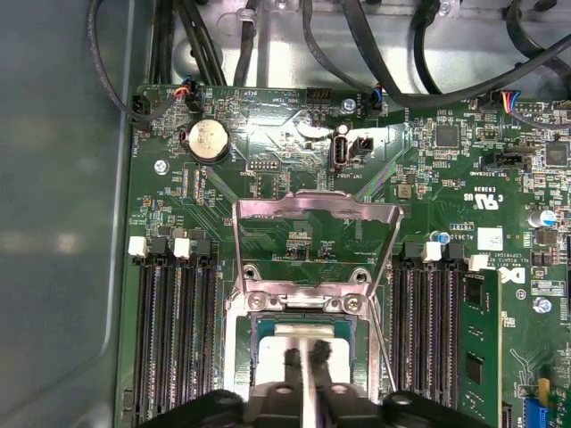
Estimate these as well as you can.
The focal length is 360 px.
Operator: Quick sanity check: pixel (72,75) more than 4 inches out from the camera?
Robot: Yes
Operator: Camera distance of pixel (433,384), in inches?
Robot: Around 6.8 inches.
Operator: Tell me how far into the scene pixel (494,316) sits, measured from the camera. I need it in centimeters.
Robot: That's 14.7 centimeters.
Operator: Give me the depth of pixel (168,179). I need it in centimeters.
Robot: Approximately 18.0 centimeters.
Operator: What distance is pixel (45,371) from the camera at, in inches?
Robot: It's about 4.9 inches away.
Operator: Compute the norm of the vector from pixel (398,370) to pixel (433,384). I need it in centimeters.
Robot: They're about 1.8 centimeters apart.
